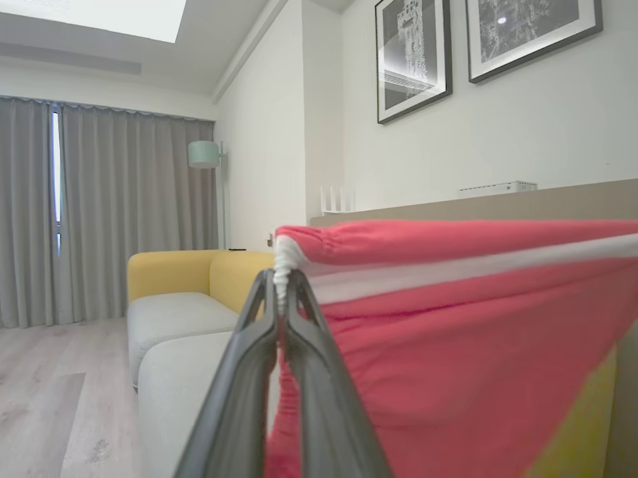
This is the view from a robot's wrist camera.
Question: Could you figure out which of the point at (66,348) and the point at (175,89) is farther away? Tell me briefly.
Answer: The point at (175,89) is deeper.

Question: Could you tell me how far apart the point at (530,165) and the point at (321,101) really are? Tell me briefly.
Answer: roughly 1.18 meters

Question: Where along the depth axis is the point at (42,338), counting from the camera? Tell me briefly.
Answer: That's 2.21 meters.

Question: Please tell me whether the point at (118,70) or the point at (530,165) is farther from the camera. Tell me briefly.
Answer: The point at (118,70) lies farther out.

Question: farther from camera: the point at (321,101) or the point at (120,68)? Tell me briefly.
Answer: The point at (120,68) is farther.

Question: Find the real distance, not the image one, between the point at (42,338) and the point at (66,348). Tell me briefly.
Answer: Approximately 0.41 meters.

